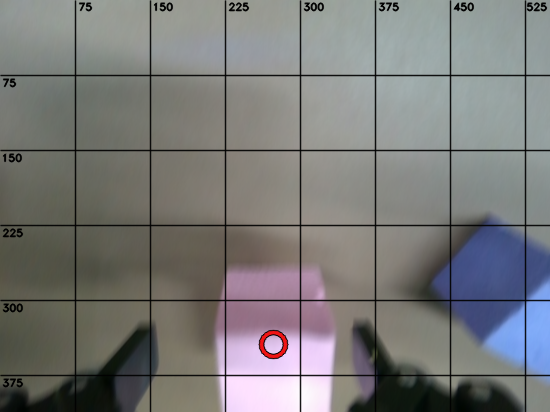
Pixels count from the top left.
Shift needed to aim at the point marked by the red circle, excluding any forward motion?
0.9 cm right; 0.9 cm down
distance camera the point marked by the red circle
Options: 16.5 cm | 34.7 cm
16.5 cm
